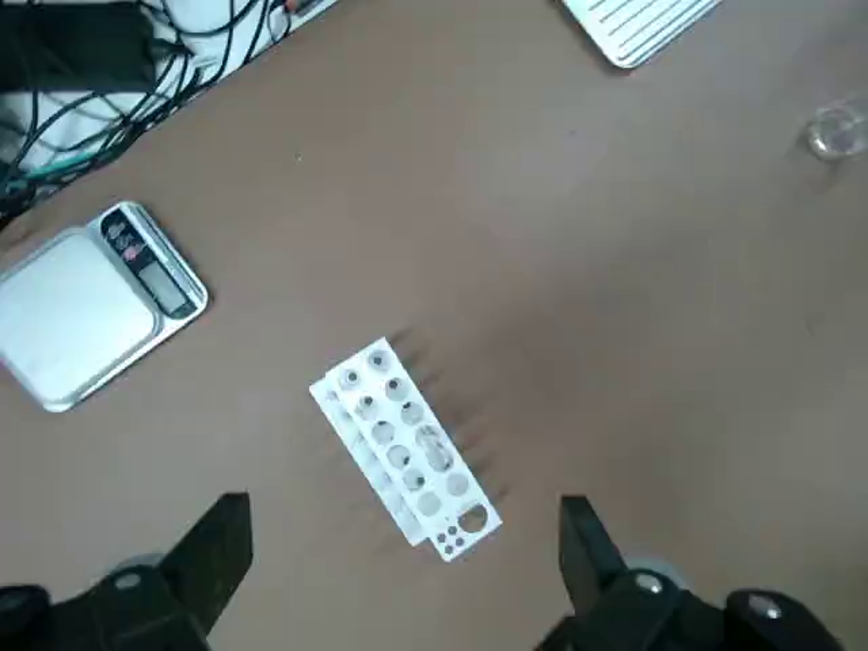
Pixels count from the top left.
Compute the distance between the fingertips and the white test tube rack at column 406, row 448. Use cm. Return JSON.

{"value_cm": 36.8}

